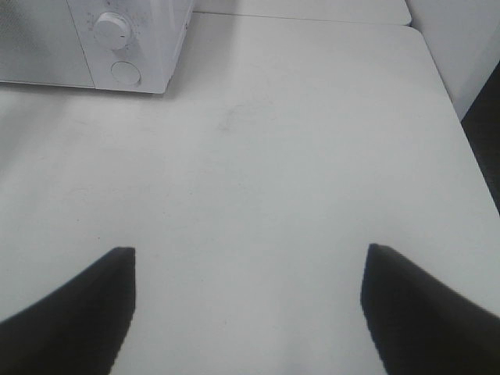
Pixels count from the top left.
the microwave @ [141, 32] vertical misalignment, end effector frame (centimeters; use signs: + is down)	-6
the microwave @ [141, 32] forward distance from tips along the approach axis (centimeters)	38
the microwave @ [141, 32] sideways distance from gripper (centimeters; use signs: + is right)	-12
